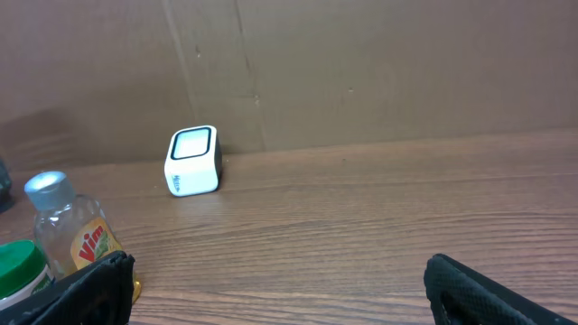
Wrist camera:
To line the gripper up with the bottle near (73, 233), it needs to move 7.8 in to the left.
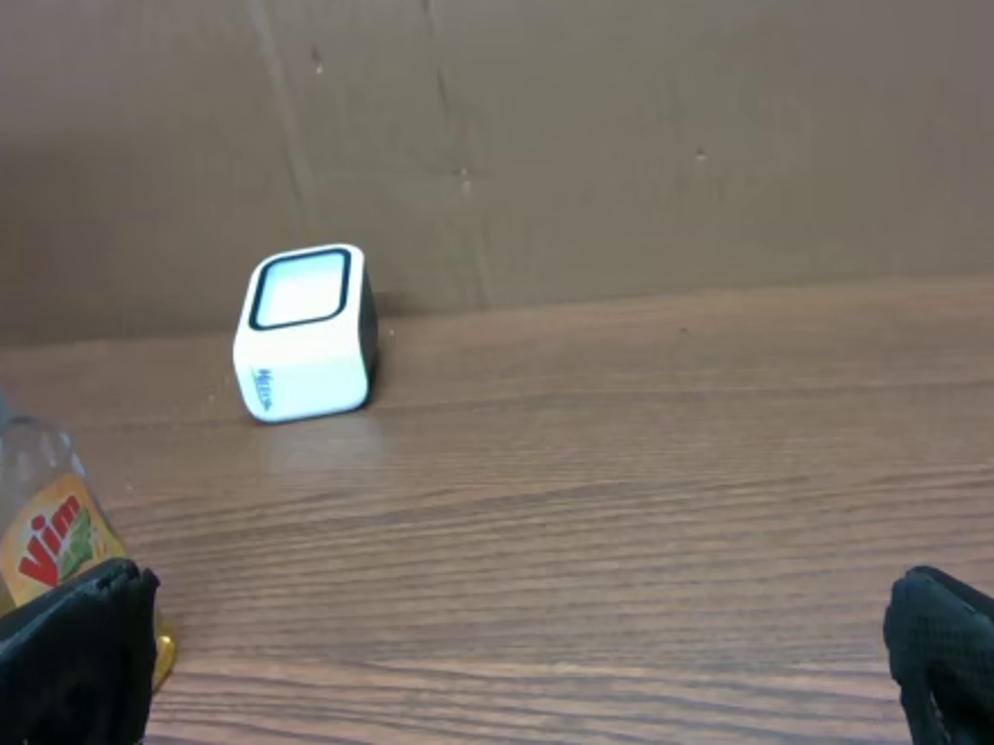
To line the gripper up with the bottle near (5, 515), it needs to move 7.8 in to the left.
